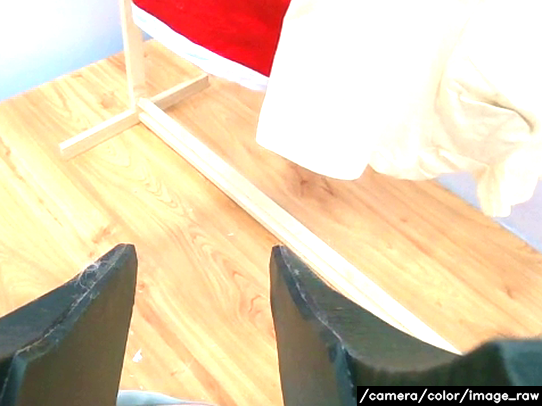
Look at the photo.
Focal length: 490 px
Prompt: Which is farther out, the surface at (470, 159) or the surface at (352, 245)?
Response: The surface at (352, 245).

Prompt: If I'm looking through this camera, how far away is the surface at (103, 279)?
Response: 10.9 cm.

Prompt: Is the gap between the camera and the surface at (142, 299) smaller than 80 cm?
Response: Yep.

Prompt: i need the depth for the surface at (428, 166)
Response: 39.9 cm.

